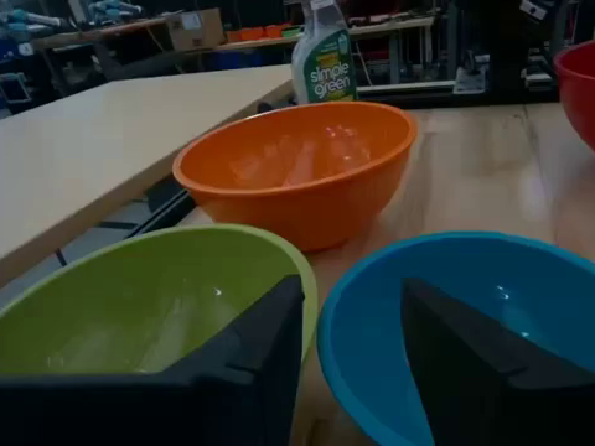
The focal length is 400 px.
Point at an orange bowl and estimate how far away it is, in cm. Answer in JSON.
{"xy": [291, 172], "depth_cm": 45.1}
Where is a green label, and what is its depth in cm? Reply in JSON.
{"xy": [330, 79], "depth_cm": 64.4}
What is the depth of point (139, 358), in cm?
28.0
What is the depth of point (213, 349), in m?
0.065
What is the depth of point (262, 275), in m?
0.272
